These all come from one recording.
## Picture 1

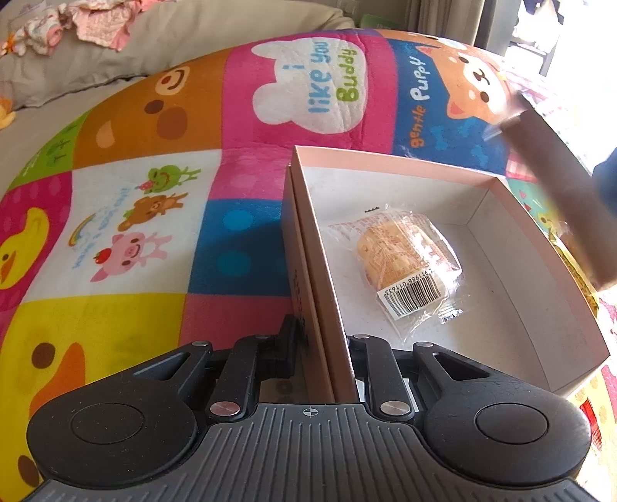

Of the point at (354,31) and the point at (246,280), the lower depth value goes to the point at (246,280).
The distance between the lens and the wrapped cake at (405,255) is one hundred seventy-two millimetres.
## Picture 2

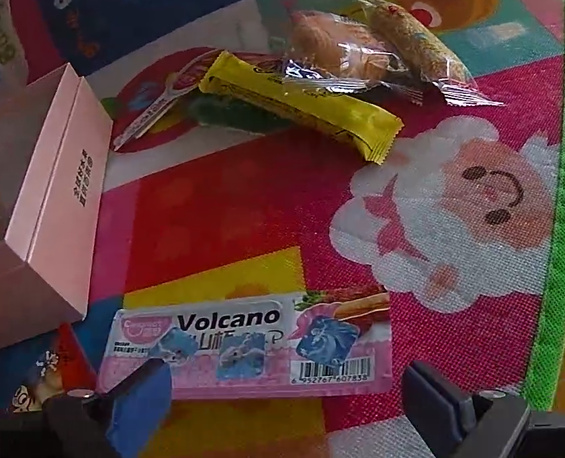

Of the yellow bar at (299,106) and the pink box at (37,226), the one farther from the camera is the yellow bar.
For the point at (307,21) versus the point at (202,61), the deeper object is the point at (202,61).
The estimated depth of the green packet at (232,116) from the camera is three hundred thirty-nine millimetres.
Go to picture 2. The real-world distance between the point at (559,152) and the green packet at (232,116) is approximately two hundred eleven millimetres.
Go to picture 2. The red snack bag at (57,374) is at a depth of two hundred ten millimetres.
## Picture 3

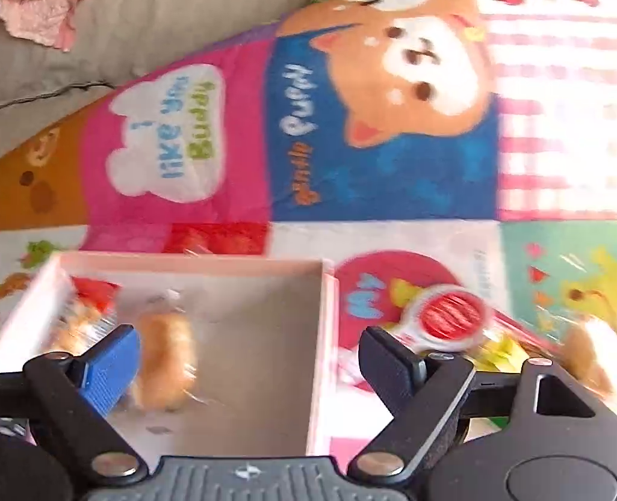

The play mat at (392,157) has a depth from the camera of three hundred sixty-three millimetres.
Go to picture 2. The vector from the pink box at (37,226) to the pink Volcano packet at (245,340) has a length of one hundred thirty-one millimetres.
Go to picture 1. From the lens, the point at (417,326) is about one hundred sixty-seven millimetres away.
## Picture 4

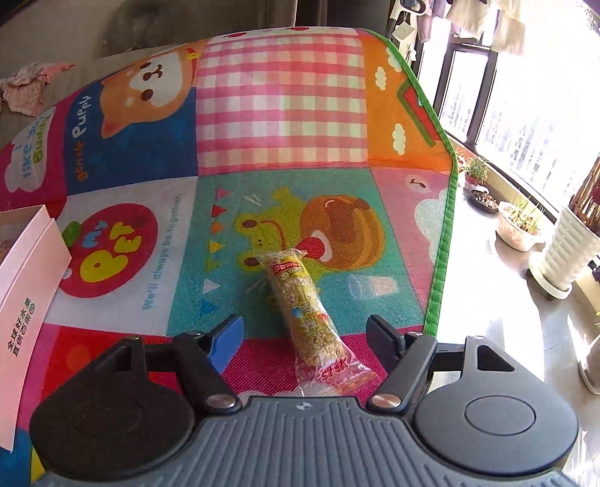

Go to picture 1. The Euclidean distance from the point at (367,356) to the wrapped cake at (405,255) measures ninety-nine millimetres.
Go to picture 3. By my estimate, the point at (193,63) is four hundred fifteen millimetres from the camera.
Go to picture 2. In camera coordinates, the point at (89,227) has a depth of two hundred ninety-nine millimetres.
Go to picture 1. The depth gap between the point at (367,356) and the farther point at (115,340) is fifty-six millimetres.
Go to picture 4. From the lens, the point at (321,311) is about one hundred seventy-nine millimetres away.
